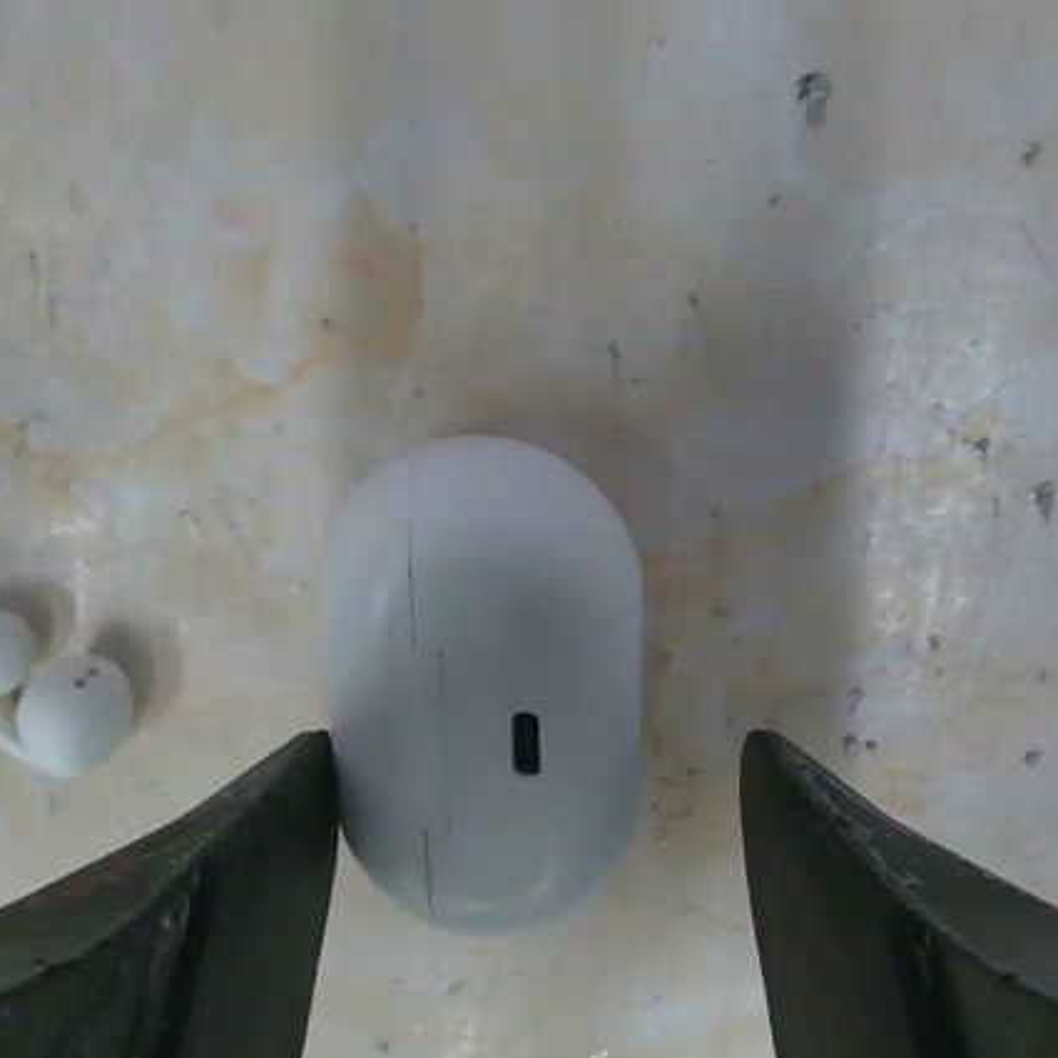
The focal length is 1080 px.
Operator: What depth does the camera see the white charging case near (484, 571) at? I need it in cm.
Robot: Roughly 12.4 centimeters.
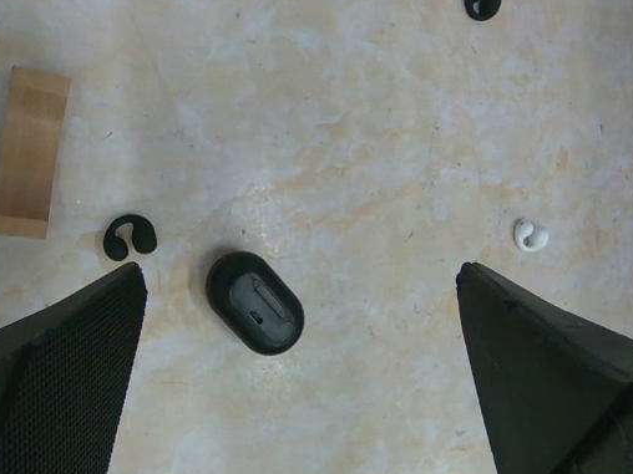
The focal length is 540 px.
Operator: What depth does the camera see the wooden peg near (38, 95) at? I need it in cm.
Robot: Roughly 24.2 centimeters.
